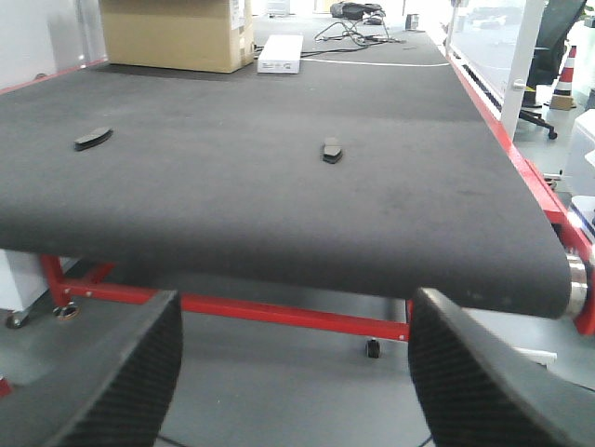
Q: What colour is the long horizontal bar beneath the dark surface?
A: The long horizontal bar is red.
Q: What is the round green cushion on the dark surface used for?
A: There is no round green cushion on the dark surface; the two small objects lying near its middle are black.
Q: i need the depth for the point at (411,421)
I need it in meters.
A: approximately 1.34 m
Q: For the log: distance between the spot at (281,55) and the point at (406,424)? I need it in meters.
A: approximately 1.26 m
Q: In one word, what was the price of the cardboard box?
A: Unknown.
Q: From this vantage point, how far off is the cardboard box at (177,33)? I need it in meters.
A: approximately 1.54 m
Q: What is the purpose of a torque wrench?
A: A torque wrench is used to tighten a fastener to a specified torque.
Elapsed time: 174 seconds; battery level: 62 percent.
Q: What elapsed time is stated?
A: 174 seconds.
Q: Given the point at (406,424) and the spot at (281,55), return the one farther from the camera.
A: the spot at (281,55)
